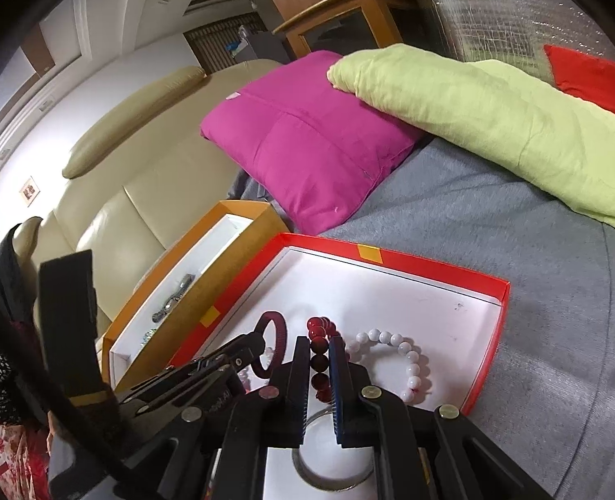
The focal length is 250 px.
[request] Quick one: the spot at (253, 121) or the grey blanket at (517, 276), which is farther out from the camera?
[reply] the spot at (253, 121)
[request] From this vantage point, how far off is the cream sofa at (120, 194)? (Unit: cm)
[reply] about 45.0cm
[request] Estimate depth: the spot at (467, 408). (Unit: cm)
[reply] about 10.0cm
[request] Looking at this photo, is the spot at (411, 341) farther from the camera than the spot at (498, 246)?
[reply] no
